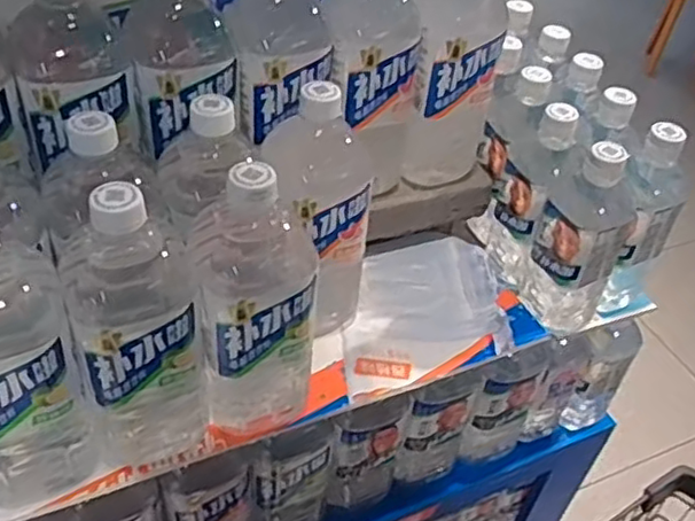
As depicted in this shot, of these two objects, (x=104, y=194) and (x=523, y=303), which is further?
(x=523, y=303)

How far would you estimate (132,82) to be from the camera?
0.528 m

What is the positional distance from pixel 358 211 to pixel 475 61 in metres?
0.186

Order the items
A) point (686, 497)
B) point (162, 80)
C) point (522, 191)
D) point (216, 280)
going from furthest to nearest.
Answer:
point (686, 497)
point (522, 191)
point (162, 80)
point (216, 280)

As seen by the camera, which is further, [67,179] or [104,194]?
[67,179]

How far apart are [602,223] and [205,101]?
0.377m

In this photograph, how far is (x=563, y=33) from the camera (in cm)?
73.4

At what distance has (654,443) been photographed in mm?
1961

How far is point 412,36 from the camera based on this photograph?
23.68 inches

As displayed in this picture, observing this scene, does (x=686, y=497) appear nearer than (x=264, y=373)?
No

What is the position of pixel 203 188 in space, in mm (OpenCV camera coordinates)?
(-103, -51, 511)

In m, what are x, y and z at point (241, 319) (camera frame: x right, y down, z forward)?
(-0.068, 0.038, 0.460)

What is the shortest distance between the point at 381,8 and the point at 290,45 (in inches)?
3.27

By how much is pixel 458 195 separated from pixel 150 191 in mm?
328

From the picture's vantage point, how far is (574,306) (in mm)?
706

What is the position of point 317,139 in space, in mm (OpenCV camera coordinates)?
(-23, -92, 540)

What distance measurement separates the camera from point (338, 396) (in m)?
0.591

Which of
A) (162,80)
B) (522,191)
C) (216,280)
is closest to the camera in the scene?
(216,280)

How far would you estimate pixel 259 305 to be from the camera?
45.6 cm

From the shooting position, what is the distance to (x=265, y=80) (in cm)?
55.6

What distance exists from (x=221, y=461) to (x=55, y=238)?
9.75 inches

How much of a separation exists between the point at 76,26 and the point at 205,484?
0.383 metres

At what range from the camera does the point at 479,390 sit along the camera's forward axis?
718 mm
